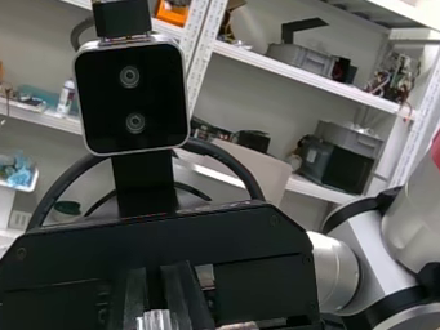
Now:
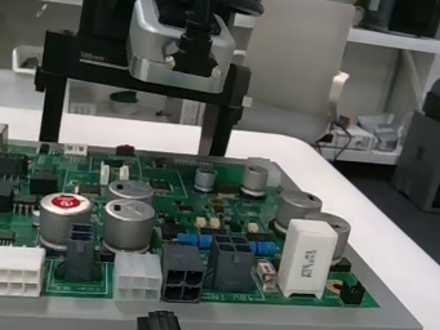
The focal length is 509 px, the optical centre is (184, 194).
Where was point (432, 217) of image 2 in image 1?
out of view
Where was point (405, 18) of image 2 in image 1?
[337, 174]
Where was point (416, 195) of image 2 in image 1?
out of view
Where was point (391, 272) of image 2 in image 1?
out of view
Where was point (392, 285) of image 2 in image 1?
out of view
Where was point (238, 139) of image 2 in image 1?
out of view
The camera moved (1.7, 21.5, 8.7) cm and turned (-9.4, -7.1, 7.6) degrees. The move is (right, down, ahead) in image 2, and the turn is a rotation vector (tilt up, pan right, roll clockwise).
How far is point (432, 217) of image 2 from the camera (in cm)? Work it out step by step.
Match in image 1: out of view, so can't triangulate
Depth by eye ≈ 266.2 cm
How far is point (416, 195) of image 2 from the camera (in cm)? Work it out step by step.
Match in image 1: out of view, so can't triangulate
Depth by eye ≈ 280.2 cm
